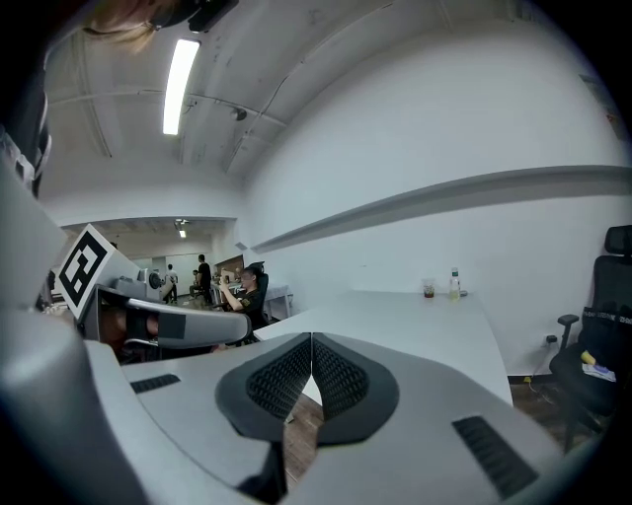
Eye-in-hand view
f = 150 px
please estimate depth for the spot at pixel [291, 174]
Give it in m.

About 1.703 m.

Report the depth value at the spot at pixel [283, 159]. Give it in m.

About 1.794 m.

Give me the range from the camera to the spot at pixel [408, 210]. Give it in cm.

About 97.9 cm.

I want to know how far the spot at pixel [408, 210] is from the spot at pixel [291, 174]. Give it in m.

About 1.400 m.

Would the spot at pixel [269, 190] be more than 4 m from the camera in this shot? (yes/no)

No.

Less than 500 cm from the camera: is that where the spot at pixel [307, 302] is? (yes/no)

Yes.

